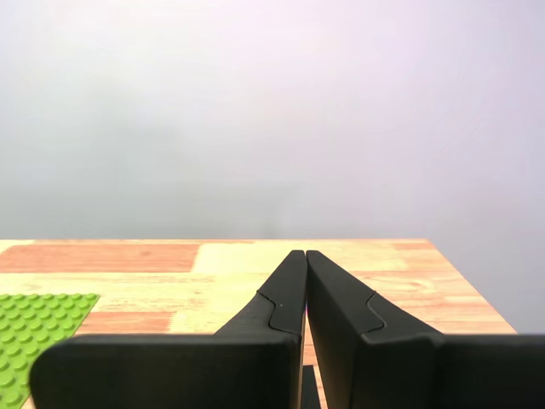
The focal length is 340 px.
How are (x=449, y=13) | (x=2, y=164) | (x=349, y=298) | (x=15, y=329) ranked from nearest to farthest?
(x=349, y=298), (x=15, y=329), (x=449, y=13), (x=2, y=164)

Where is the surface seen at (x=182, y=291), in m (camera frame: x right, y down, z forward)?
(-0.116, 0.106, 0.408)

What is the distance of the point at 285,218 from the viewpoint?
1.08m

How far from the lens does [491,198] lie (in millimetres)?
1066

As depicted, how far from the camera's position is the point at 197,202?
3.441ft

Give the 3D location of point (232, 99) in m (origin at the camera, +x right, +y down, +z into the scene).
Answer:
(-0.129, -0.294, 0.940)

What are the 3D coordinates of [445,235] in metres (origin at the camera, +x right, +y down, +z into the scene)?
(0.556, 0.103, 1.109)

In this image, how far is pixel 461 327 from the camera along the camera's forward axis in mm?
357

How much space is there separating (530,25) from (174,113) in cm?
99.3

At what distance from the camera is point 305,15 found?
2.854 ft

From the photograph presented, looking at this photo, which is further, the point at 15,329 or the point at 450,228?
the point at 450,228

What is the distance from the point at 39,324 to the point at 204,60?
2.487 feet

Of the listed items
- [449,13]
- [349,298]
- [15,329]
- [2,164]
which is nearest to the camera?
[349,298]

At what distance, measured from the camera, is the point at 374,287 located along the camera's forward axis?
0.42 m

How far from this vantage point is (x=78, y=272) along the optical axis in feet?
1.45

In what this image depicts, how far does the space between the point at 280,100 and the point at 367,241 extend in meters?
0.56

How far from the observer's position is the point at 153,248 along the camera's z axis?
1.656ft

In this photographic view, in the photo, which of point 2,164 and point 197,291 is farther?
point 2,164

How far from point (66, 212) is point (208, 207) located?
44.3 centimetres

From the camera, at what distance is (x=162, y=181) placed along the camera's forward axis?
1021mm

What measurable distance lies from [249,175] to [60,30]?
0.62 m

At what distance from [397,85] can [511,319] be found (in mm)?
981

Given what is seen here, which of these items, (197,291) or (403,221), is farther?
(403,221)
